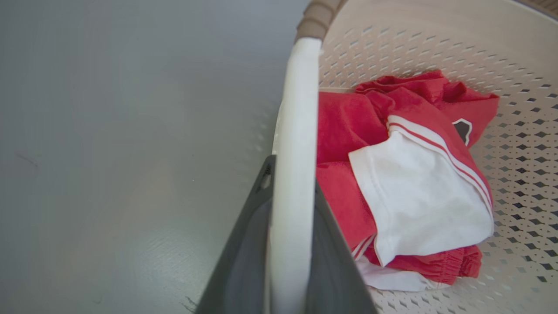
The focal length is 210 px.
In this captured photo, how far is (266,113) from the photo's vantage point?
216 millimetres

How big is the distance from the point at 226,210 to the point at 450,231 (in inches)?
7.81

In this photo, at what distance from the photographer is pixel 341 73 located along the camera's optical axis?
17.9cm

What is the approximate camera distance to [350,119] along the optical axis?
0.16 m

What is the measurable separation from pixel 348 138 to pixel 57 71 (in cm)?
24.2

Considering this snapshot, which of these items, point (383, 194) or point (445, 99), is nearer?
point (383, 194)

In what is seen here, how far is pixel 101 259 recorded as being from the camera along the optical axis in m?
0.18

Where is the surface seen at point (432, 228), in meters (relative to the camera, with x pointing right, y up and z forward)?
(0.126, -0.064, 0.168)

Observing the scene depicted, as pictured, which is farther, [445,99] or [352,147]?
[445,99]

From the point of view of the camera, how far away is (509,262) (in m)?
0.18

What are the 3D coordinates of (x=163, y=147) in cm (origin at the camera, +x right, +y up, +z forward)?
(-10.4, 0.2, 19.2)

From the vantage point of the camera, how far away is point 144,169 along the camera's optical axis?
0.19 m

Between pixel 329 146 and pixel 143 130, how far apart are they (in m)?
0.16

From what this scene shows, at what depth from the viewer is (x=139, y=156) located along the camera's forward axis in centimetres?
18.7

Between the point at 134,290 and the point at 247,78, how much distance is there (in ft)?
0.74

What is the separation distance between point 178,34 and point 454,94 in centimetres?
25.7

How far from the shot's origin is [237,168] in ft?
0.69

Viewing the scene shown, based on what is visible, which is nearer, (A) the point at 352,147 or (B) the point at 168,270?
(A) the point at 352,147

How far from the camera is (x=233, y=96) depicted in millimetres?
207

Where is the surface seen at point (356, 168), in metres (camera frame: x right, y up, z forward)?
(0.057, -0.013, 0.154)

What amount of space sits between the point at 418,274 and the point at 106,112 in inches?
12.14
